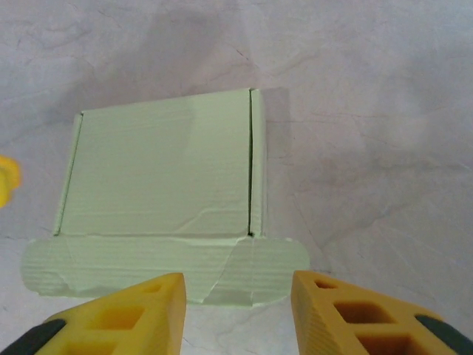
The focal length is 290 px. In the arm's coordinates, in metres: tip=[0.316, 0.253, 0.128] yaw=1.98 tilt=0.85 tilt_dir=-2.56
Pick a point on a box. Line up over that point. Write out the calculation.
Box: pixel (163, 174)
Going straight down, the gripper lands at: (263, 290)
Error right in the picture ≈ -0.065 m
Error up in the picture ≈ 0.074 m
Picture right, in the arm's axes = (cos(yaw), sin(yaw)) = (cos(1.98), sin(1.98)) = (-0.398, 0.917)
Picture up, in the arm's axes = (-sin(yaw), cos(yaw)) = (-0.917, -0.398)
Move = error right × picture right + error up × picture up = -0.065 × (-0.398, 0.917) + 0.074 × (-0.917, -0.398) = (-0.042, -0.089) m
New position = tip + move = (0.316, 0.253) + (-0.042, -0.089) = (0.274, 0.164) m
Length of the move = √((-0.042)² + (-0.089)²) = 0.098 m
Lined up already (within 0.02 m)? 0.098 ≥ 0.02, so no
